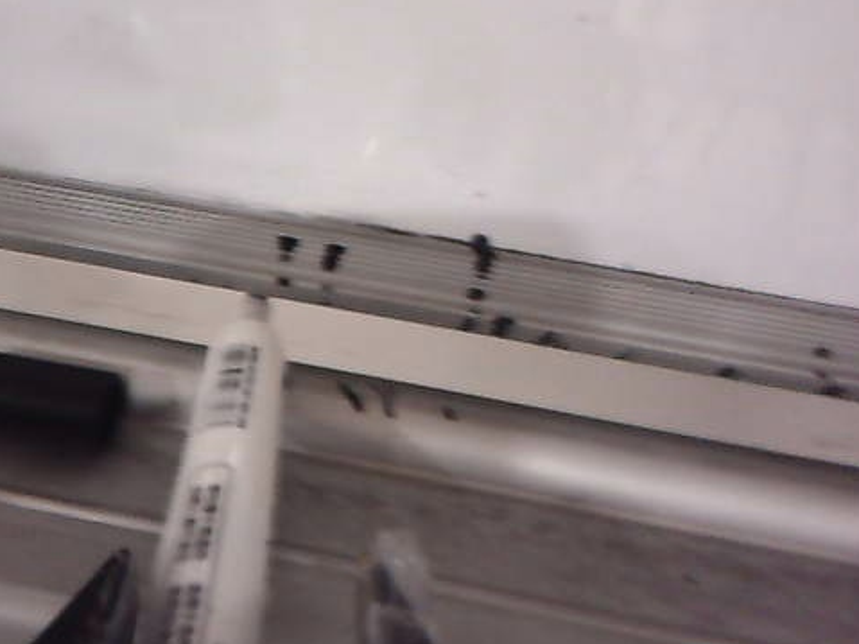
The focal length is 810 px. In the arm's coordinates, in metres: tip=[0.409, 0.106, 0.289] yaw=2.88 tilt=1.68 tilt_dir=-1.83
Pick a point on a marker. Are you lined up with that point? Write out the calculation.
Marker: pixel (216, 526)
Spot straight below the gripper: (242, 580)
Error right in the image ≈ -0.003 m
Error up in the image ≈ 0.004 m
Image right, in the arm's axes = (cos(yaw), sin(yaw)) = (cos(2.88), sin(2.88)) = (-0.966, 0.259)
Image up, in the arm's axes = (-sin(yaw), cos(yaw)) = (-0.259, -0.966)
Move = error right · image right + error up · image up = -0.003 · (-0.966, 0.259) + 0.004 · (-0.259, -0.966) = (0.002, -0.005) m
Target = tip + move = (0.409, 0.106) + (0.002, -0.005) = (0.411, 0.101) m
Length of the move = √(0.002² + (-0.005)²) = 0.005 m
Lined up (within 0.02 m)? 0.005 < 0.02, so yes
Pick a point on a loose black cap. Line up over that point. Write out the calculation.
Loose black cap: pixel (29, 391)
Spot straight below the gripper: (242, 580)
Error right in the image ≈ -0.045 m
Error up in the image ≈ 0.053 m
Image right, in the arm's axes = (cos(yaw), sin(yaw)) = (cos(2.88), sin(2.88)) = (-0.966, 0.259)
Image up, in the arm's axes = (-sin(yaw), cos(yaw)) = (-0.259, -0.966)
Move = error right · image right + error up · image up = -0.045 · (-0.966, 0.259) + 0.053 · (-0.259, -0.966) = (0.030, -0.063) m
Target = tip + move = (0.409, 0.106) + (0.030, -0.063) = (0.439, 0.043) m
Length of the move = √(0.030² + (-0.063)²) = 0.070 m
Lined up already (within 0.02 m)? 0.070 ≥ 0.02, so no
